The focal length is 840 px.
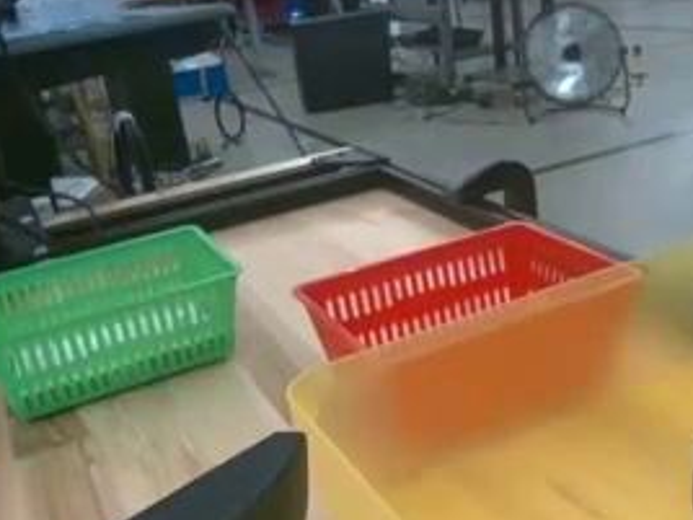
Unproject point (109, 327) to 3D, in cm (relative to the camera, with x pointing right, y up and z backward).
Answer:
(-13.0, -3.8, -47.9)

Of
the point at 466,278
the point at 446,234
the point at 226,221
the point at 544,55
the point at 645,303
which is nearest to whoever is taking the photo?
the point at 645,303

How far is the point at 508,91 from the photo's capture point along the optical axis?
4808mm

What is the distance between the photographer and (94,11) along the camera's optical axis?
112.9 centimetres

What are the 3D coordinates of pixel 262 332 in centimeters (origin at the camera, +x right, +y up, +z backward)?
(-5.3, -4.8, -54.9)

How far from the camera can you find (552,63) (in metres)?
4.464

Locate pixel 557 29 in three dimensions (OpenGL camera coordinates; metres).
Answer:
(1.120, 1.212, -4.442)

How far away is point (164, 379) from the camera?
19.94 inches

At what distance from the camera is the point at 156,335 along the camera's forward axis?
493 mm

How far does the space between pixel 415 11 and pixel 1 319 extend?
4683 millimetres

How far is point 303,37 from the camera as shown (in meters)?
4.852

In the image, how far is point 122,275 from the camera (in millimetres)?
578

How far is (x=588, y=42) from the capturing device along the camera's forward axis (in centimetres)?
440.7

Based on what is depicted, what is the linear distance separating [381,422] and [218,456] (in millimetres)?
102

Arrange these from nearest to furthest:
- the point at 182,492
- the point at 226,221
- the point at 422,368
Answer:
the point at 182,492, the point at 422,368, the point at 226,221

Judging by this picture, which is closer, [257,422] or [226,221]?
[257,422]

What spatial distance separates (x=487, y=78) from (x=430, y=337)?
479.6cm

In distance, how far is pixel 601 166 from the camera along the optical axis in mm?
3551

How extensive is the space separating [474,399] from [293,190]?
44.3 cm

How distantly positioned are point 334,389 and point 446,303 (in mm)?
159

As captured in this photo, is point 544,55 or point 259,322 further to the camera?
point 544,55

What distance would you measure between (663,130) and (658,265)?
3.762 metres

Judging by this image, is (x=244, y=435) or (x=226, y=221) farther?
(x=226, y=221)
